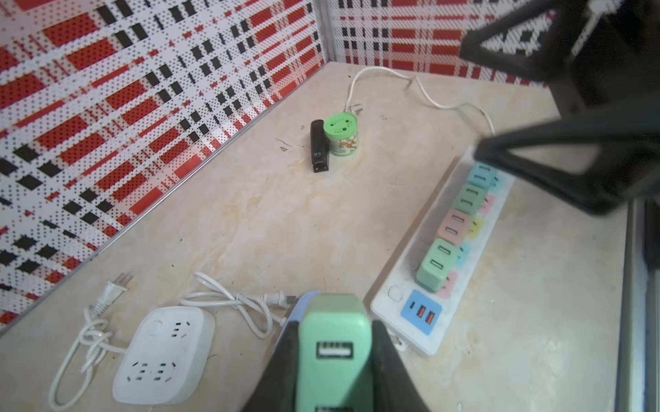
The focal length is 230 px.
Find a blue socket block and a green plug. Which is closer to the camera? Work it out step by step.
Blue socket block: at (422, 309), depth ≈ 25.9 cm
Green plug: at (338, 348), depth ≈ 7.5 cm
Compare the depths: 7.5 < 25.9
Closer to the camera: green plug
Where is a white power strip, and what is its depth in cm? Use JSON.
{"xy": [399, 286], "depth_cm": 27.6}
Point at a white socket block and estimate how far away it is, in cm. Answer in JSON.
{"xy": [163, 362], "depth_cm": 27.7}
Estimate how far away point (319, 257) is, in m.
0.353
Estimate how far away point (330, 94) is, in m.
0.631
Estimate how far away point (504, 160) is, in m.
0.131
